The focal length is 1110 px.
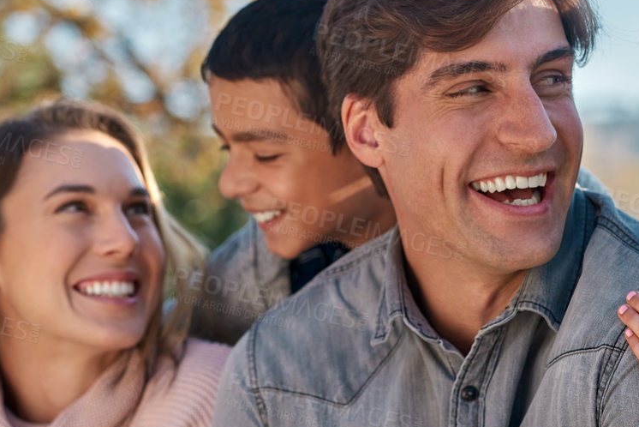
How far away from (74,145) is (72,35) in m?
8.13

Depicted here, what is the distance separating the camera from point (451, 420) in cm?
264

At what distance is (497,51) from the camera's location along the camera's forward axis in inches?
100

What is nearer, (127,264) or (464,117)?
(464,117)

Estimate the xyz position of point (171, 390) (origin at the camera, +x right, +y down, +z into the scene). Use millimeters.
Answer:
(-446, 531, 3385)

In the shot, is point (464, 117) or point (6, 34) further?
point (6, 34)

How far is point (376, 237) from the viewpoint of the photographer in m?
3.32

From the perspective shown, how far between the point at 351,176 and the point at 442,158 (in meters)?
0.96

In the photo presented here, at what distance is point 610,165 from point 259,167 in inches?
1823

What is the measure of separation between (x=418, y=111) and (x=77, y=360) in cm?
152

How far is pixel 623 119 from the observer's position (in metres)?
34.7

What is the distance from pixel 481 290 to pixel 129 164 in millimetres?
1370

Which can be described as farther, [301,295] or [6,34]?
[6,34]

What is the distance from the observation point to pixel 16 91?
40.3 feet

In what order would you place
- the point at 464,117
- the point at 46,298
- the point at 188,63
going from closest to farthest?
the point at 464,117 → the point at 46,298 → the point at 188,63

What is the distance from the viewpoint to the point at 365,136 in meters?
2.89

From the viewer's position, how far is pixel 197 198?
17812 mm

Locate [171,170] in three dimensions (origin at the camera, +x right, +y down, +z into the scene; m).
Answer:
(-1.63, -0.48, 12.19)

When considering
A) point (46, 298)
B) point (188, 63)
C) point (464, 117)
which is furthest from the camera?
point (188, 63)

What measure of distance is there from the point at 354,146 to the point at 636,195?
1958 mm

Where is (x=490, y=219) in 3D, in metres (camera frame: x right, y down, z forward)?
(0.39, 0.01, 2.57)

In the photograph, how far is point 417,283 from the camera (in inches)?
115

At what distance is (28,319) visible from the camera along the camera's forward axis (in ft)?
11.6
